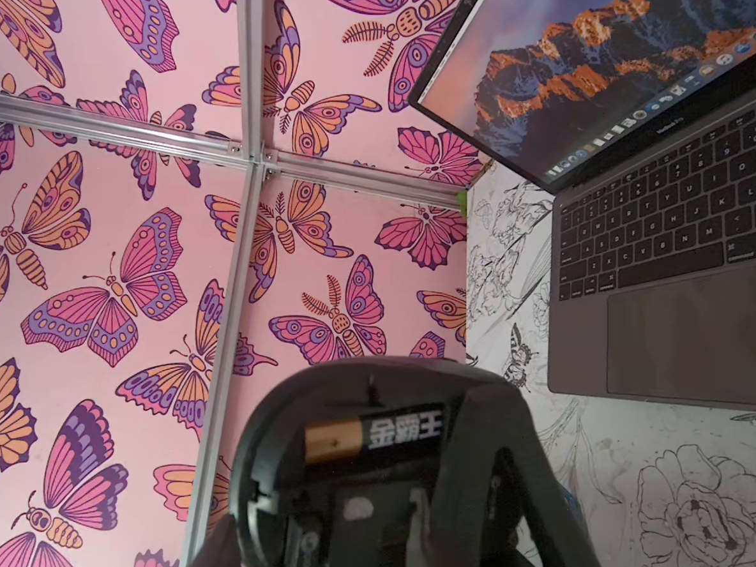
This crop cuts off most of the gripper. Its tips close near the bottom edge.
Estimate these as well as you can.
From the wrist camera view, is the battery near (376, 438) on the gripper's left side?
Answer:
No
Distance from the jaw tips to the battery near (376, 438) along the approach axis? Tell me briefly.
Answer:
23 millimetres or so.
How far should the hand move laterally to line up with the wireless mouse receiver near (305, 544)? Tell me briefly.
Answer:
5 millimetres to the left, roughly.
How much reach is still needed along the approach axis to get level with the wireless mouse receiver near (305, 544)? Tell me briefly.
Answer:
Roughly 6 millimetres ahead of the tips.
